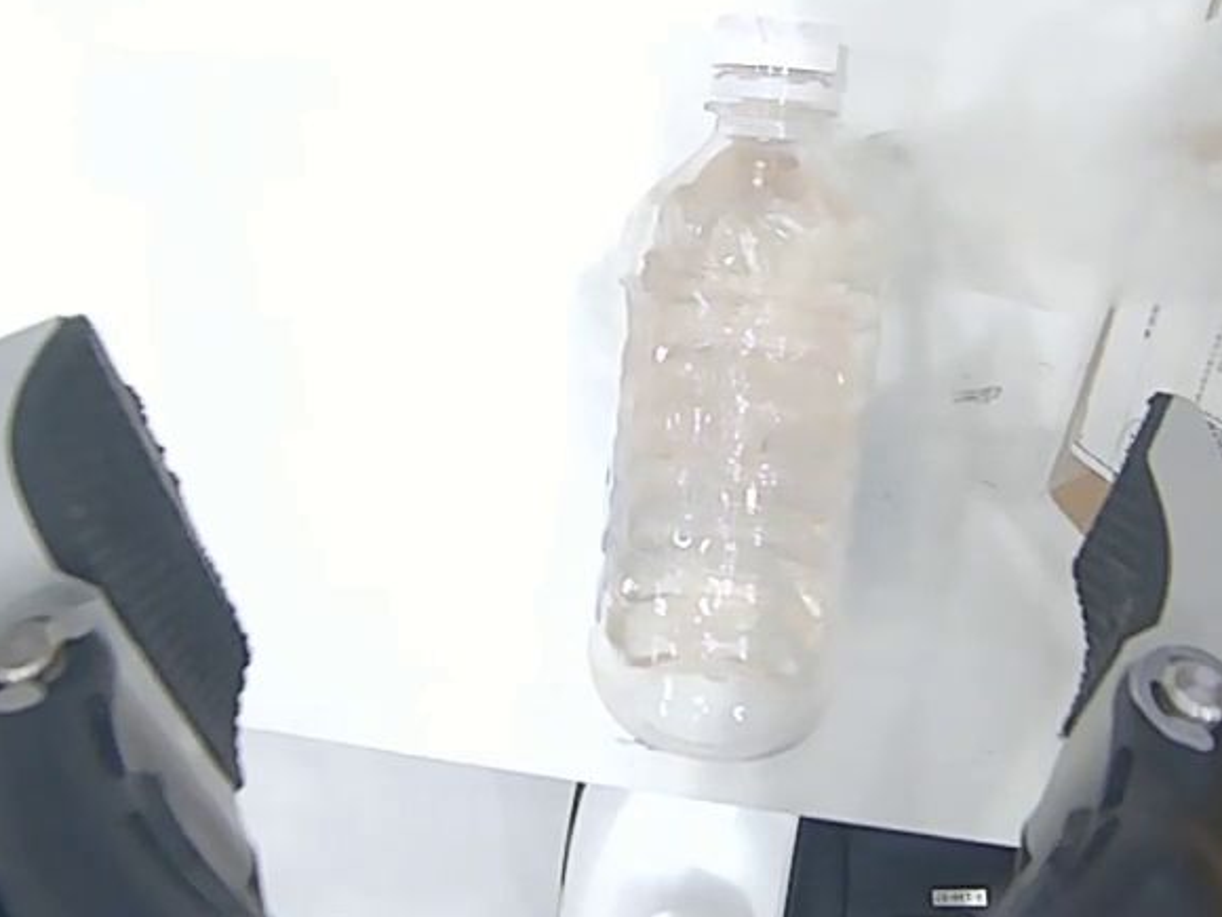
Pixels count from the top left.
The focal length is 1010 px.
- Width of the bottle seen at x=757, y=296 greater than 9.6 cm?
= No.
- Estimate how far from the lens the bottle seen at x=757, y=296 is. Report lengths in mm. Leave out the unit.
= 223
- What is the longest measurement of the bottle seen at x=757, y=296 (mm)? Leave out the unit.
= 194
